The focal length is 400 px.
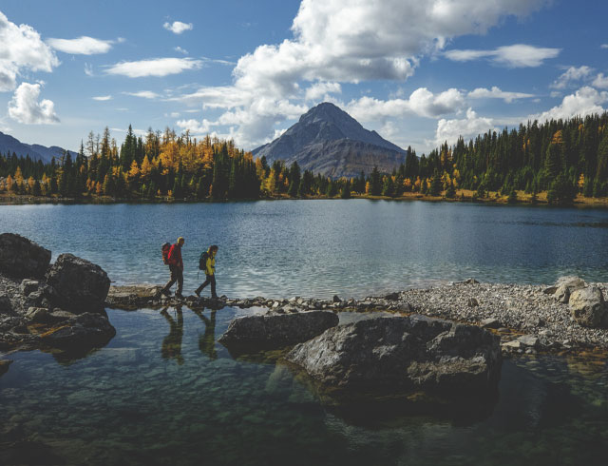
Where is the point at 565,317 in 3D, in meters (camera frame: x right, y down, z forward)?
(13.58, 4.36, 20.75)

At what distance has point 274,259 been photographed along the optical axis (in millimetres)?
41906

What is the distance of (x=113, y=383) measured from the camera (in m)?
13.6

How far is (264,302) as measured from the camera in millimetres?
24375

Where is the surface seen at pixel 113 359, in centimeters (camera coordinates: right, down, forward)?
(-744, 496, 1562)

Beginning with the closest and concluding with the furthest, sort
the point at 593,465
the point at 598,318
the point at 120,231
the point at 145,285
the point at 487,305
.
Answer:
the point at 593,465
the point at 598,318
the point at 487,305
the point at 145,285
the point at 120,231

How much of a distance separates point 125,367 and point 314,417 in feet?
25.0

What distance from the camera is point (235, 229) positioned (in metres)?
71.6

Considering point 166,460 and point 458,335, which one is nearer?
point 166,460

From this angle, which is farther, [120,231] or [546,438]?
[120,231]

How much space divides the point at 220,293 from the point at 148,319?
7.03 m

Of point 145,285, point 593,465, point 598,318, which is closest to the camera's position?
point 593,465

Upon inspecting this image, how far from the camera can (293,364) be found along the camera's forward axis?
51.0ft

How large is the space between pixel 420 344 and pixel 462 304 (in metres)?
10.5

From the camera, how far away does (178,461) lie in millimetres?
9641

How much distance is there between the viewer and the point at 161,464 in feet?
31.2

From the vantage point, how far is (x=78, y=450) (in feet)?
32.6

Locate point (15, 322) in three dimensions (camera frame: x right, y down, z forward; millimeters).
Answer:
(-13338, 4153, 18500)

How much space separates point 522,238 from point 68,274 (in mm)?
66016

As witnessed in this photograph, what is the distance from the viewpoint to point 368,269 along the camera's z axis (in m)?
37.3

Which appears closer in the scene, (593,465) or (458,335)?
(593,465)

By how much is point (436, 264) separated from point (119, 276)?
97.3ft

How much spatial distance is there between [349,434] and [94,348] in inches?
454
